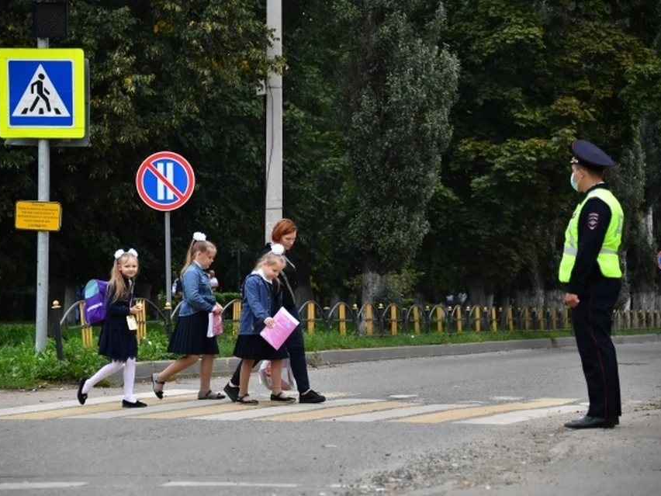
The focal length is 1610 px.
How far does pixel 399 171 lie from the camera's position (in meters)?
33.6

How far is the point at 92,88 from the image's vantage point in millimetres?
29247

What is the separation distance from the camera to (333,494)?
852 cm

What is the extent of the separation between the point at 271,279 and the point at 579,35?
2618 centimetres

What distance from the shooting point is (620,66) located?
38.9 m

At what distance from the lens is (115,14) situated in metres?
29.0

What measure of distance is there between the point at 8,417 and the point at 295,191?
86.0 ft

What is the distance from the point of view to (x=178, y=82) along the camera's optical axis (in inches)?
1187

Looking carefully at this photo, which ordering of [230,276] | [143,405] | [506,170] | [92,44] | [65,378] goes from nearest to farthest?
1. [143,405]
2. [65,378]
3. [92,44]
4. [506,170]
5. [230,276]

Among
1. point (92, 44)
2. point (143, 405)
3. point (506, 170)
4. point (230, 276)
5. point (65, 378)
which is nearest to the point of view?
point (143, 405)

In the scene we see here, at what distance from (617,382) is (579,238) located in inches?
43.5

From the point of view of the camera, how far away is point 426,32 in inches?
1346

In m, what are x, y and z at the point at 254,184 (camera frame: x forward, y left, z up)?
(37.02, 1.75, 1.47)

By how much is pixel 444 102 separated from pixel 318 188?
14405 millimetres

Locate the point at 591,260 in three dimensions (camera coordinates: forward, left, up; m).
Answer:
(11.56, -1.88, -0.09)

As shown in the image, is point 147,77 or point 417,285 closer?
point 147,77

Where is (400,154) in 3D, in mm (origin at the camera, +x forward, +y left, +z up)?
(33382, -1460, 1936)

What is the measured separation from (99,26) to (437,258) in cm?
1575

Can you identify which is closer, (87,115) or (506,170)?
(87,115)

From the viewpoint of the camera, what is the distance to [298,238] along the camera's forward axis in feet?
148

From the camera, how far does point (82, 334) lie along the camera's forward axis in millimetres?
20564

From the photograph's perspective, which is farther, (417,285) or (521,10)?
(417,285)

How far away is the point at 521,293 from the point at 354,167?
47.9 feet
